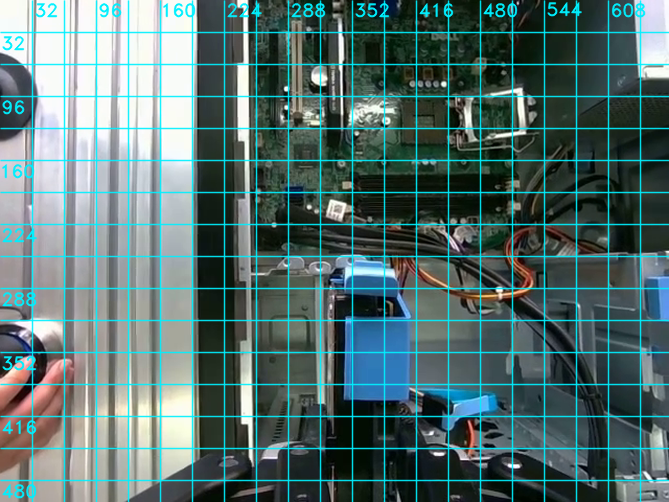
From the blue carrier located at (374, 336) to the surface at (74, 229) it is 37 centimetres.
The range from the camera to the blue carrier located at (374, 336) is 12 centimetres.
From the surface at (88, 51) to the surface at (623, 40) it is 44 centimetres.
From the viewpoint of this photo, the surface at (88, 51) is 39 centimetres away.
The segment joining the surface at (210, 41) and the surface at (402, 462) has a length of 22 centimetres.
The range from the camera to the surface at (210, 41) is 22 centimetres.
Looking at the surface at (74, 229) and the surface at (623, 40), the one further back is the surface at (74, 229).
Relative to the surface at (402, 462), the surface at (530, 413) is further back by 25 centimetres.
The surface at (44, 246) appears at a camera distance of 38 centimetres.
